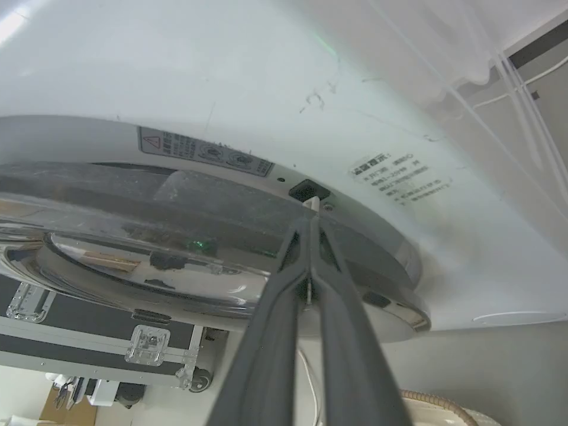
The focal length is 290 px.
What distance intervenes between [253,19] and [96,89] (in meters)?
0.071

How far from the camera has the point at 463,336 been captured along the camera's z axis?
0.507 meters

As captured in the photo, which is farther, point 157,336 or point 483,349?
point 157,336

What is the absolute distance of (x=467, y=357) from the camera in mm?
489

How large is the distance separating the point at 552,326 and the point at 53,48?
61.9cm

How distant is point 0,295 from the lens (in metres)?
0.803

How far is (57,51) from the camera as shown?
10.3 centimetres

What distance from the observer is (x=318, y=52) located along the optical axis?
3.45 inches

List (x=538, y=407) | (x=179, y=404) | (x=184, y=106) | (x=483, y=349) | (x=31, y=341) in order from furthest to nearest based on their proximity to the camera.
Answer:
(x=179, y=404) > (x=31, y=341) > (x=483, y=349) > (x=538, y=407) > (x=184, y=106)

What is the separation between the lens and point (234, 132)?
126 mm

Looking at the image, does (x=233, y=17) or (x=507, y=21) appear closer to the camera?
(x=233, y=17)

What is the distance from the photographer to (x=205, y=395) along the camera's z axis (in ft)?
3.427

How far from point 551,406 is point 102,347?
1.071 m

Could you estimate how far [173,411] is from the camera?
1.148m

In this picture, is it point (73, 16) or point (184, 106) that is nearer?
point (73, 16)

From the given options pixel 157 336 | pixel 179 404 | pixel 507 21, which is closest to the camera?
pixel 507 21

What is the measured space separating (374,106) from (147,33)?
78mm

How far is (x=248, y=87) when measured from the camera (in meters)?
0.104

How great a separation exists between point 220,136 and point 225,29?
0.159ft

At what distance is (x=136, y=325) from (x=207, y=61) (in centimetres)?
105.9

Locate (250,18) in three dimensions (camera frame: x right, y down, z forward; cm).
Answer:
(-1.0, -5.6, 8.3)

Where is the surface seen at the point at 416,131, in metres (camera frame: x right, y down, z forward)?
(0.050, -0.031, 0.106)

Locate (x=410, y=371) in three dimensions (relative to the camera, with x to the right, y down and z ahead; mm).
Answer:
(255, 320, 566)
